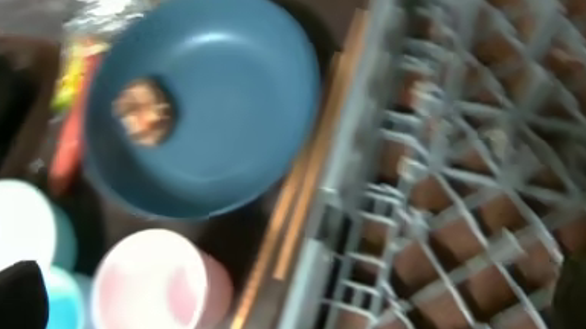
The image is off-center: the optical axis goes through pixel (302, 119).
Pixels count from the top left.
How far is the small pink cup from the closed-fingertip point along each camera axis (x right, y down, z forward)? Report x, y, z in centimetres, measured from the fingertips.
(-8.9, 7.1, 22.3)
